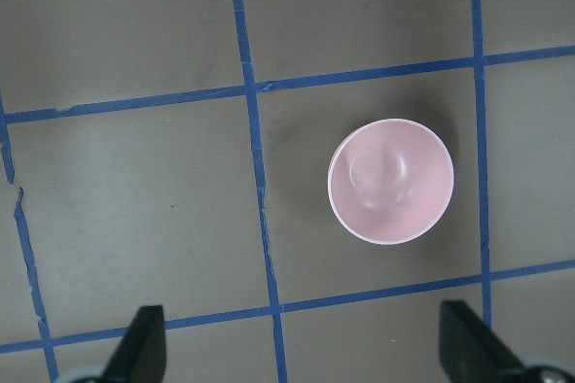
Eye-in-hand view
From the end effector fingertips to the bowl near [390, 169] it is 33 centimetres.
